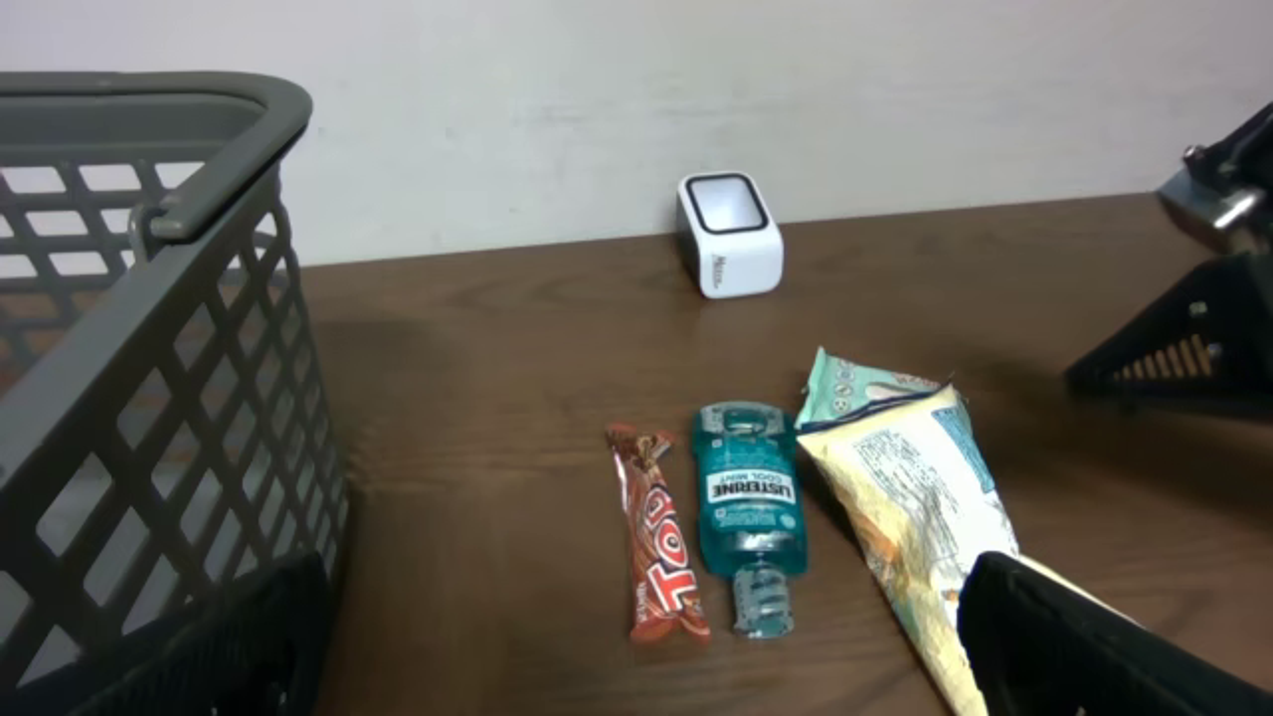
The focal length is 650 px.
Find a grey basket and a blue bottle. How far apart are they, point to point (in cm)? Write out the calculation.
Grey basket: at (174, 478), depth ~ 21.8 cm
Blue bottle: at (752, 539), depth ~ 39.5 cm
Difference in the image plane ~ 23.8 cm
Depth difference = 39.5 - 21.8 = 17.7 cm
Straight-line distance = sqrt(difference in the image plane**2 + depth difference**2) = sqrt(23.8**2 + 17.7**2) = 29.7 cm
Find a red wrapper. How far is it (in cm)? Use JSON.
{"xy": [665, 585], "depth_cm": 37.8}
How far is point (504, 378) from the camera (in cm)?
56.2
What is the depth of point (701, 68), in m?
0.664
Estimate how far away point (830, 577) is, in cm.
41.3
